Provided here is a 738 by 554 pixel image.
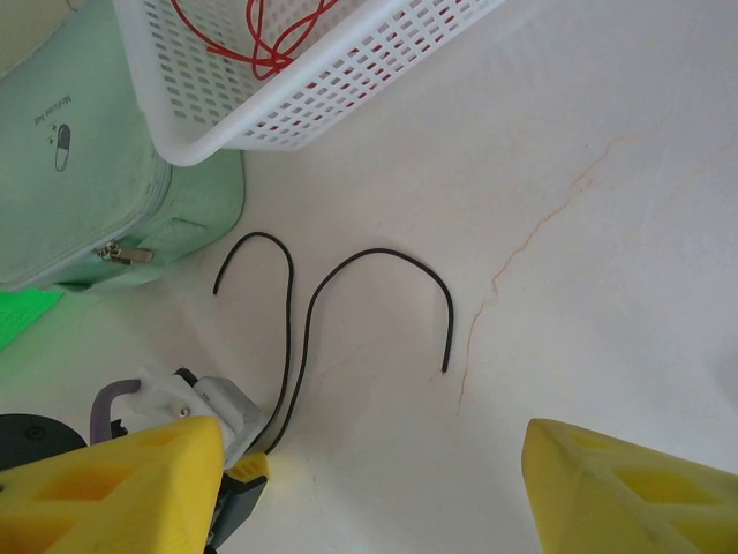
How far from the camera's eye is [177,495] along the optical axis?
7.4cm

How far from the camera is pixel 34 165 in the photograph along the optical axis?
40.1cm

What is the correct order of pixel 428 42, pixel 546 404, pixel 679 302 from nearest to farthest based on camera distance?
pixel 679 302, pixel 546 404, pixel 428 42

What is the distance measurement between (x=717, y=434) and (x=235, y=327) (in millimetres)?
326

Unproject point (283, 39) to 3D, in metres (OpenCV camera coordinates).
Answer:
(-0.070, -0.197, 0.375)

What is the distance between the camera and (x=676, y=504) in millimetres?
63

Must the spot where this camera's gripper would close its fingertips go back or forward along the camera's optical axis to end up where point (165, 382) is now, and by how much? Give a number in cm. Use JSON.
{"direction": "forward", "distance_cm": 15.8}

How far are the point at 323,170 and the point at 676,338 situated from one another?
255mm

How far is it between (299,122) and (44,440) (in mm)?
224

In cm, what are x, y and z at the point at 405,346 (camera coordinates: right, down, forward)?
(2.6, 4.7, 30.5)

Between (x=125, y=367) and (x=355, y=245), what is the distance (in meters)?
0.283

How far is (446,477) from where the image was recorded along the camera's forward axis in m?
0.283

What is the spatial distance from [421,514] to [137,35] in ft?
1.234

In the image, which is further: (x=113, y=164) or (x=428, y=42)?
(x=113, y=164)

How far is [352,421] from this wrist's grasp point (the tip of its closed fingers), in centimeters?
23.5

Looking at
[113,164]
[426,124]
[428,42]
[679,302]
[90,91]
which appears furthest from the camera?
[90,91]

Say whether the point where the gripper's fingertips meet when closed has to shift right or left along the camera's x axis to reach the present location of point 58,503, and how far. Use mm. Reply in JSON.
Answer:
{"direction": "left", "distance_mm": 42}

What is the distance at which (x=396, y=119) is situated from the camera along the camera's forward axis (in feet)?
1.064

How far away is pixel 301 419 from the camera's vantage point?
34.0cm

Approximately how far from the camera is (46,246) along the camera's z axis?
0.377 metres

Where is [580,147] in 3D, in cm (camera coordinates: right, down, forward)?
(12.5, -7.6, 26.3)

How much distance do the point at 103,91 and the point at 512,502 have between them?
41.4 cm

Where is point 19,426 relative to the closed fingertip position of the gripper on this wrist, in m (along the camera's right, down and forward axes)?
(-0.147, 0.029, 0.093)

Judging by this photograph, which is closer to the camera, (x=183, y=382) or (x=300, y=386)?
(x=183, y=382)

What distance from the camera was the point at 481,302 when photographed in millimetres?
283

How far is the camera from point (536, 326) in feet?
0.871

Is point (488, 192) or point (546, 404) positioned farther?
point (488, 192)
